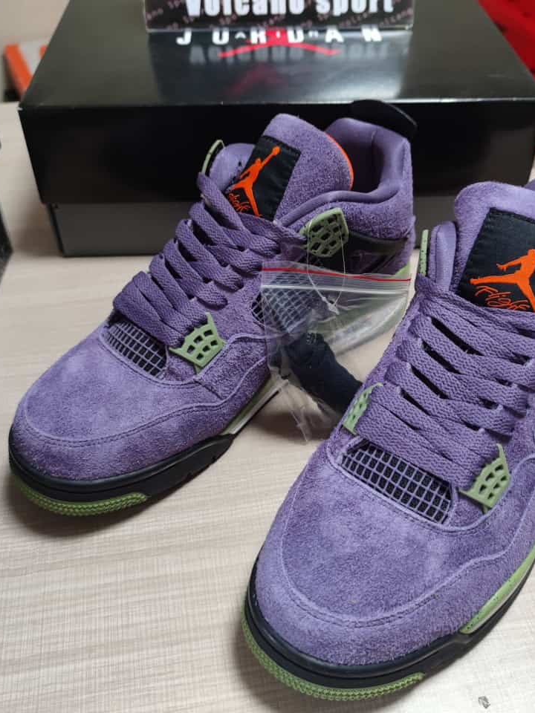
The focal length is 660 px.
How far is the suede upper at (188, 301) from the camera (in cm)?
39.5
